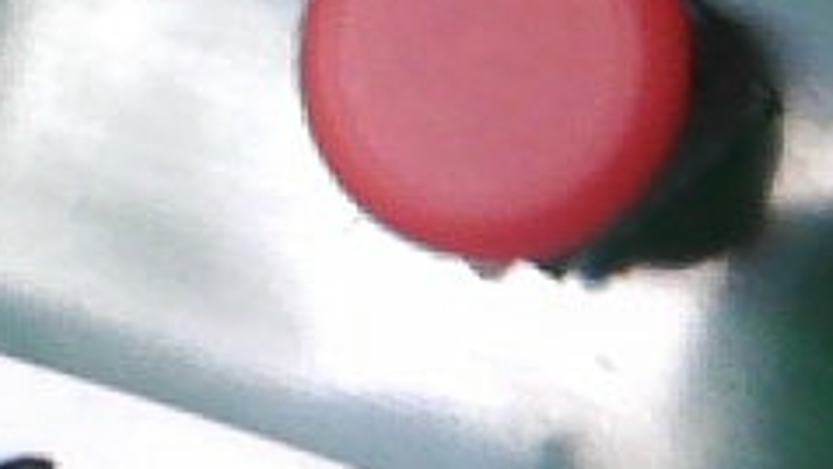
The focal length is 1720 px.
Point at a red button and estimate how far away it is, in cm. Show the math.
Location: (498, 19)
Opposite edges: (302, 59), (691, 59)
Apparent size = 691 - 302 = 389 px
Actual size ≈ 3.3 cm
Depth = focal length × actual size / apparent size = 1720 × 3.3 / 389 = 14.6 cm
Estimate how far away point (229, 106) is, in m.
0.245
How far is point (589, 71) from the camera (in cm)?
14.1
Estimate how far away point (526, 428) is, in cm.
23.4
